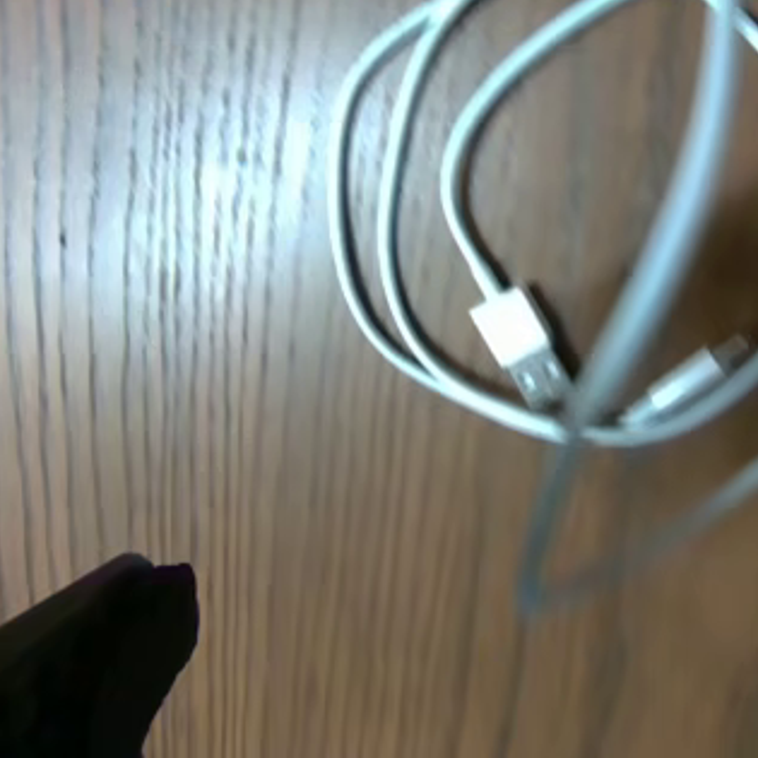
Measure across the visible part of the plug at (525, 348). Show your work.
Physical size: about 2.8 cm
Endpoints: (494, 298), (558, 400)
Size in pixels = sqrt((558 - 494)^2 + (400 - 298)^2) = 120 px
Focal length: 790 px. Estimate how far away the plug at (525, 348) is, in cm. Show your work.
Distance from the camera = focal length * physical size / size in pixels = 790 * 2.8 / 120 = 18.4 cm
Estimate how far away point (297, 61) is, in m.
0.17
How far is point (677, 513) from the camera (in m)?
0.18
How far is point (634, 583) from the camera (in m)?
0.19
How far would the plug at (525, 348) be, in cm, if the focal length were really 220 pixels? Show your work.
Distance from the camera = focal length * physical size / size in pixels = 220 * 2.8 / 120 = 5.1 cm
